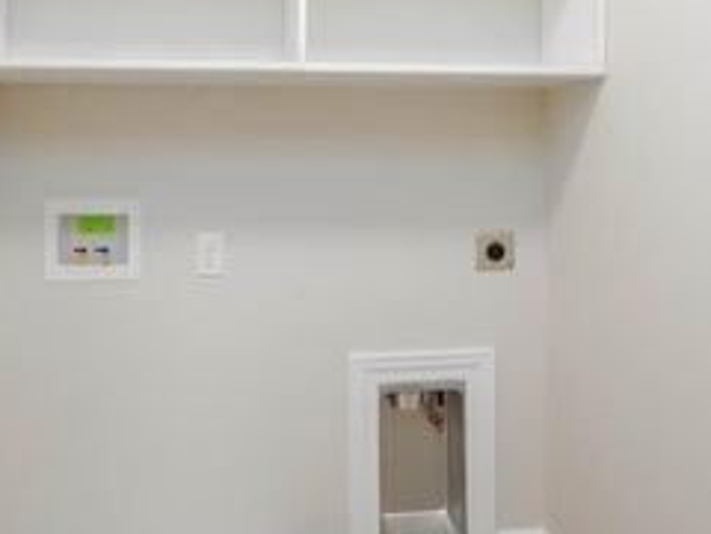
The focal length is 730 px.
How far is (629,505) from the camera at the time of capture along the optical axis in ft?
6.27

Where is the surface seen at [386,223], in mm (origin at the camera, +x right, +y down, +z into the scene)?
(82, -144, 2200)

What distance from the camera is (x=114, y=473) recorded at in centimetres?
212

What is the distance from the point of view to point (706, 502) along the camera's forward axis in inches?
63.7

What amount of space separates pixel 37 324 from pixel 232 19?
1.04m

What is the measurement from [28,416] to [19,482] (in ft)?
0.61

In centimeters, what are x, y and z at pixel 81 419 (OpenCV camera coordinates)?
(-80, 43, 209)

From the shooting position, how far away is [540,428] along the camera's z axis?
2.36m

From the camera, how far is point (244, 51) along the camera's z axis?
2011 mm

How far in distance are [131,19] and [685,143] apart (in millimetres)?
1443

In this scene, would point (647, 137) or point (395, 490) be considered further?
point (395, 490)

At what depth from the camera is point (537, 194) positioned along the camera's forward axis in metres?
2.28

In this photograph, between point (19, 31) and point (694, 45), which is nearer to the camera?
point (694, 45)

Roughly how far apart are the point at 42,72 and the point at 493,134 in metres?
1.30

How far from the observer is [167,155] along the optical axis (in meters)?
2.04

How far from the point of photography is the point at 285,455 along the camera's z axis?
87.4 inches

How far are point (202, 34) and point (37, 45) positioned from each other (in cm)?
45

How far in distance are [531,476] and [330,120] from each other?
126cm

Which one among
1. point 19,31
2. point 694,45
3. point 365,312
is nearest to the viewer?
point 694,45

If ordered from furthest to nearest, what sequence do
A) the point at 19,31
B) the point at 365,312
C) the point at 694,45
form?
the point at 365,312 → the point at 19,31 → the point at 694,45

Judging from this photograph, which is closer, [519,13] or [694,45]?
[694,45]

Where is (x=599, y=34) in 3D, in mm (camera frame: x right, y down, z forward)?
(622, -613, 1876)

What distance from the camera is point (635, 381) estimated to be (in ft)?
6.10
